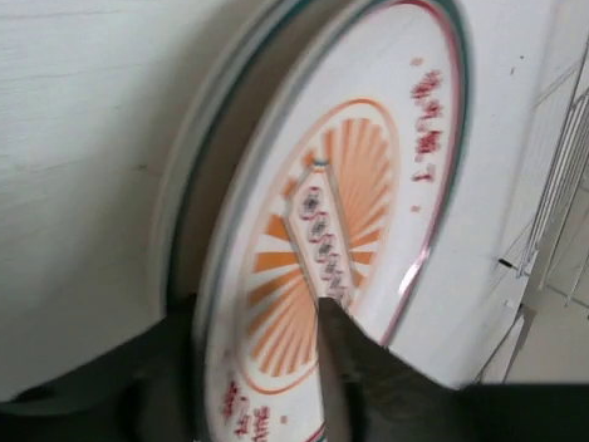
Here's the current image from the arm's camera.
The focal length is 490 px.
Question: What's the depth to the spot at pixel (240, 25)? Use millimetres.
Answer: approx. 145 mm

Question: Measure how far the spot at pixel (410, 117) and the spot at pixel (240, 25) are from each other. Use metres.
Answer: approx. 0.077 m

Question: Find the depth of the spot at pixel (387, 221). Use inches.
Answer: approx. 8.3 in

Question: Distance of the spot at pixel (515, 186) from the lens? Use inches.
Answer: approx. 19.5 in

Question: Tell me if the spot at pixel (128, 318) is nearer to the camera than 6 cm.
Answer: no

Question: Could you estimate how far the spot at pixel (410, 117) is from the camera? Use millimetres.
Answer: approx. 191 mm

